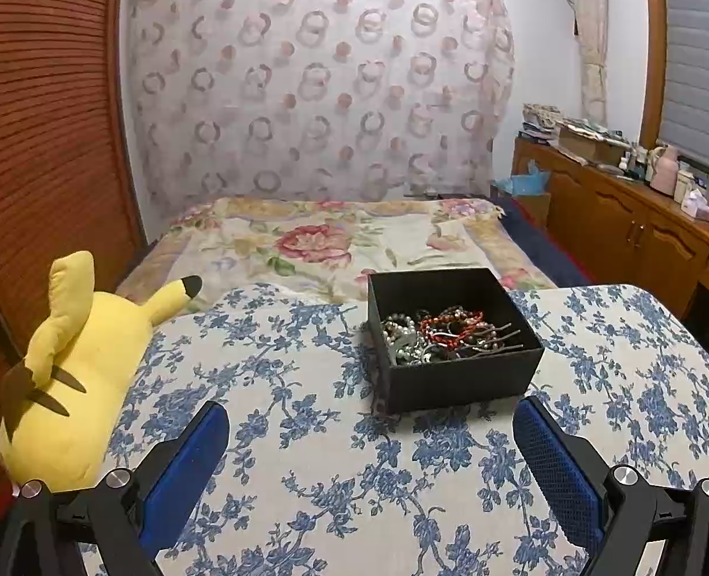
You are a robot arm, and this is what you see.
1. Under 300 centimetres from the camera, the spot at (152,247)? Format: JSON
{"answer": true}
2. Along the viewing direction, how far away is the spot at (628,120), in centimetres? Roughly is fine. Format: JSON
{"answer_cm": 144}
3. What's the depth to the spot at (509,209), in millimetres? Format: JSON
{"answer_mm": 1432}
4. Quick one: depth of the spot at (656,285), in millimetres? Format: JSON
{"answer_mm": 1090}
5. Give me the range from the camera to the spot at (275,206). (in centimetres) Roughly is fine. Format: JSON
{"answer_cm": 141}
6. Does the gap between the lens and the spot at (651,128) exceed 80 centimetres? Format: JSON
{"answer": true}
